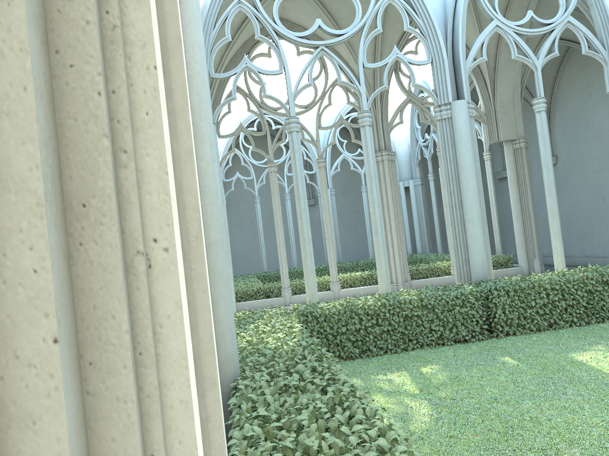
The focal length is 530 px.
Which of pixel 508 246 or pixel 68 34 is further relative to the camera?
pixel 508 246

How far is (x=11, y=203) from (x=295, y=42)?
9.24 meters

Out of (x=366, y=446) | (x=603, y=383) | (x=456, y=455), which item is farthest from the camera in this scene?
(x=603, y=383)

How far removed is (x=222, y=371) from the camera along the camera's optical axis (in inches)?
161

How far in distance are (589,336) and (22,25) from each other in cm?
863

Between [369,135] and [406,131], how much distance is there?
15.1 m

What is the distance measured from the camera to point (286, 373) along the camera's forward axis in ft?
13.8

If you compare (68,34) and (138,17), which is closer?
(68,34)

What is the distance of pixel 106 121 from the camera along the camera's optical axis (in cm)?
40

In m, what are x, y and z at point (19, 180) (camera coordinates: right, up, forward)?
(-0.19, 0.03, 0.35)

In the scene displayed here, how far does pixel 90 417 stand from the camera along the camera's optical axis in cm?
39

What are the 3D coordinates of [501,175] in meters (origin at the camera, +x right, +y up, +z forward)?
(8.63, 2.31, 23.16)

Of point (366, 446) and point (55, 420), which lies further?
point (366, 446)

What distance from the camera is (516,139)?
14.3m

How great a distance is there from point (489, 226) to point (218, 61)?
55.4ft

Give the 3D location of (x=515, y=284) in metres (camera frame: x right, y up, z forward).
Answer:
(3.34, -0.89, 8.35)

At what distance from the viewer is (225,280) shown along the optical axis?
13.7ft

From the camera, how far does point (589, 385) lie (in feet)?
18.2

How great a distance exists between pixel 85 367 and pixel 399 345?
8.14 m

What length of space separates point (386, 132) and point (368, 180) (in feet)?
17.2

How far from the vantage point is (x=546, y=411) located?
4.94 meters

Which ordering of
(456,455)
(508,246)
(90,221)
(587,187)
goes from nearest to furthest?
(90,221), (456,455), (587,187), (508,246)

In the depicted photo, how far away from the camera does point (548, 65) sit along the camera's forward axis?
60.8 feet
